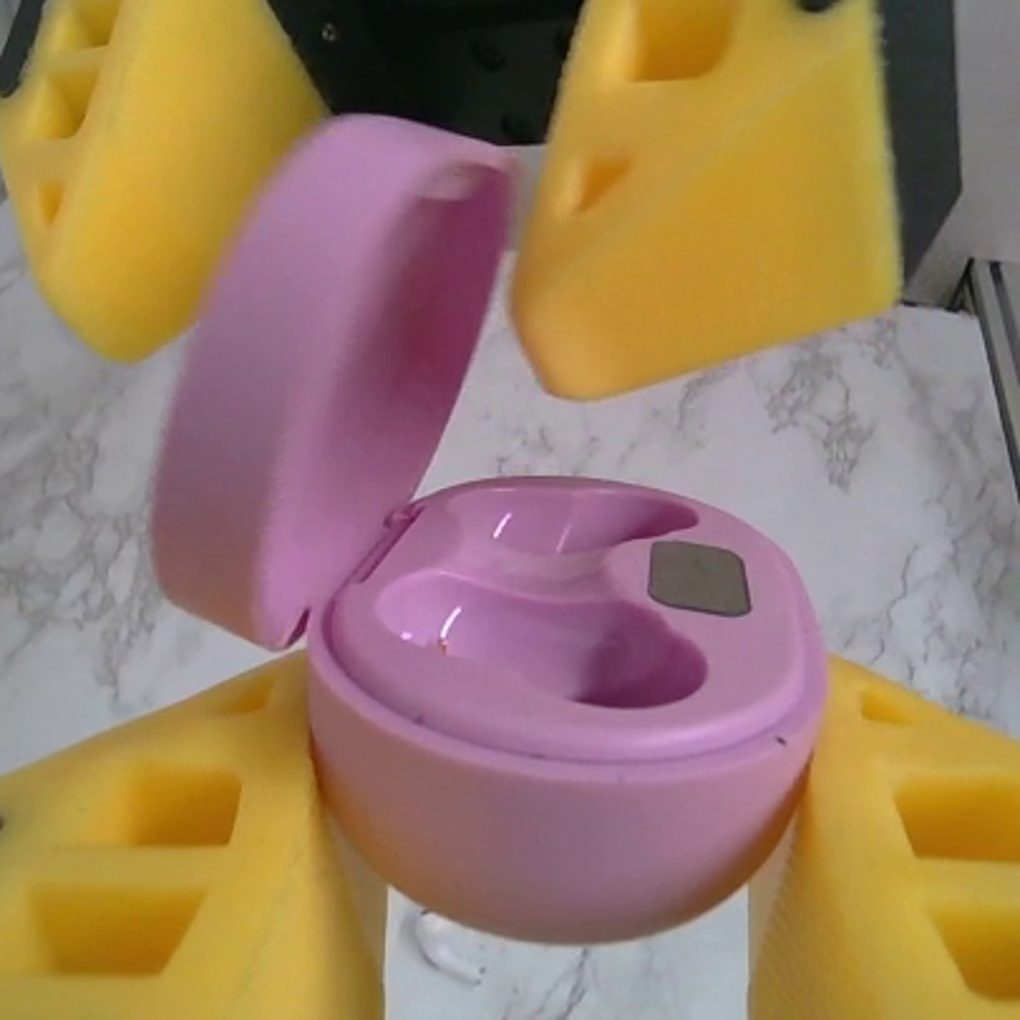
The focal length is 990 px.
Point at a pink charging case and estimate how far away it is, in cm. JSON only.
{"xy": [570, 671], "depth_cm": 7.6}
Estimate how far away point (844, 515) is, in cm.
53.8
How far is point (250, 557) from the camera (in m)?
0.069
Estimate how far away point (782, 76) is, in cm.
7.6
